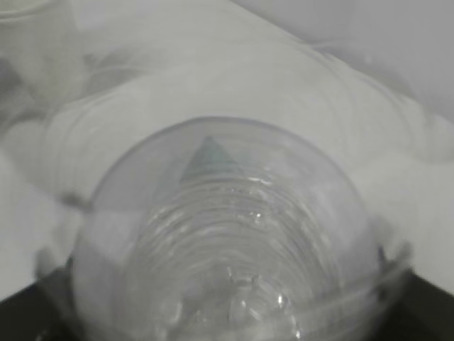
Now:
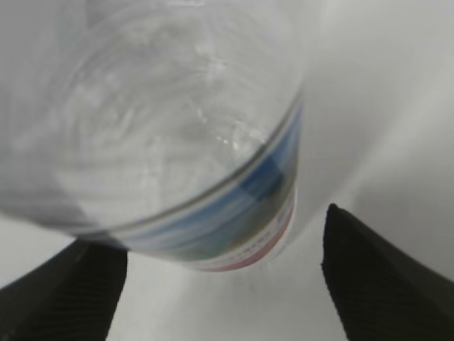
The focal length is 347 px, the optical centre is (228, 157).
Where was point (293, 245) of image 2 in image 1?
out of view
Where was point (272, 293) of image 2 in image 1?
out of view
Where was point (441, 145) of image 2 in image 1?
out of view
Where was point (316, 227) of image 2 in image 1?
out of view
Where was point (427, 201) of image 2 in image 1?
out of view
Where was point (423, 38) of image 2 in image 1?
out of view
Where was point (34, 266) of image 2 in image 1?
out of view
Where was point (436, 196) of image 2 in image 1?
out of view
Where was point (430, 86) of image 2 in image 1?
out of view
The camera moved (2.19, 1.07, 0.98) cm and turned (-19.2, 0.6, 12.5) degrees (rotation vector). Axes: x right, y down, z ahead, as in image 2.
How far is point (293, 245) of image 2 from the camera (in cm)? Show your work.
In image 1: out of view, so can't triangulate
Depth by eye ≈ 16.2 cm
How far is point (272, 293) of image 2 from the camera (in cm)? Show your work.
In image 1: out of view, so can't triangulate
Depth by eye ≈ 15.6 cm
